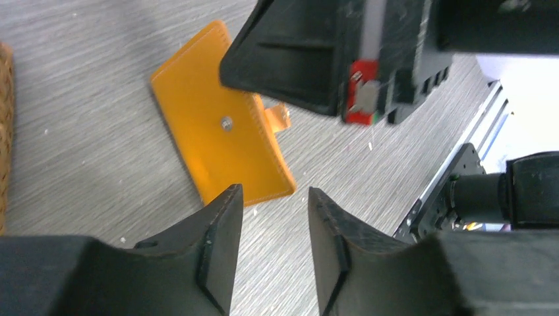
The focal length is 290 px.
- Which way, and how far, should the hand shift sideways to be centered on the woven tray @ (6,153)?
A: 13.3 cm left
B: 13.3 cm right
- A
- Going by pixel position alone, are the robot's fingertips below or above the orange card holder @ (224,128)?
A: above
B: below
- B
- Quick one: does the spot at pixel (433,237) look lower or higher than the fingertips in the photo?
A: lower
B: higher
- A
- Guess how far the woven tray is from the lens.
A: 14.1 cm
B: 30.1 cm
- A
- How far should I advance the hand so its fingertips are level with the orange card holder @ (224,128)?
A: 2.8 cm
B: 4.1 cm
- B
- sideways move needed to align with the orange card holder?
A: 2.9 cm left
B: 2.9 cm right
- A
